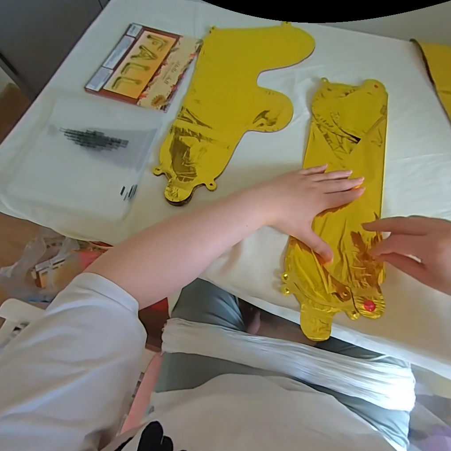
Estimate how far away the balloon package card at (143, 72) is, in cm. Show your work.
Endpoints: (85, 88), (201, 41)
Real size: about 24.3 cm
Apparent size = sqrt((201 - 85)^2 + (88 - 41)^2) = 125 px
Focal length: about 250 px
Distance = focal length * real size / apparent size = 250 * 24.3 / 125 = 48.6 cm
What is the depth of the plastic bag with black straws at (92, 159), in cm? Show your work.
Endpoints: (4, 202), (162, 114)
Real size: about 30.4 cm
Apparent size = sqrt((162 - 4)^2 + (202 - 114)^2) = 181 px
Distance = focal length * real size / apparent size = 250 * 30.4 / 181 = 42.0 cm
